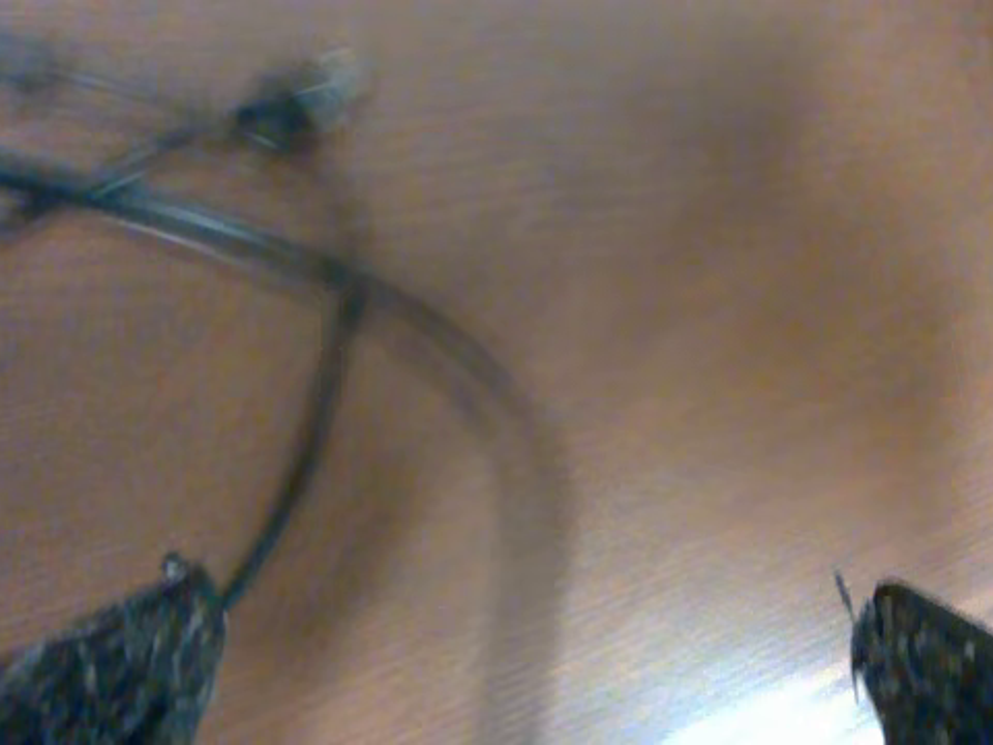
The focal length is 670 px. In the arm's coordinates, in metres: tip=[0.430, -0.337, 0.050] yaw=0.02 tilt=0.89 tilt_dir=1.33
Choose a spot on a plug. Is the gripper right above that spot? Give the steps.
Plug: at (296, 100)
Where the gripper would land: (464, 625)
Error right in the image ≈ -0.055 m
Error up in the image ≈ 0.135 m
Image right, in the arm's axes = (cos(yaw), sin(yaw)) = (cos(0.02), sin(0.02)) = (1.000, 0.020)
Image up, in the arm's axes = (-sin(yaw), cos(yaw)) = (-0.020, 1.000)
Move = error right × image right + error up × image up = -0.055 × (1.000, 0.020) + 0.135 × (-0.020, 1.000) = (-0.058, 0.134) m
New position = tip + move = (0.430, -0.337) + (-0.058, 0.134) = (0.372, -0.203) m
Length of the move = √((-0.058)² + 0.134²) = 0.146 m
Lined up (within 0.02 m)? 0.146 ≥ 0.02, so no
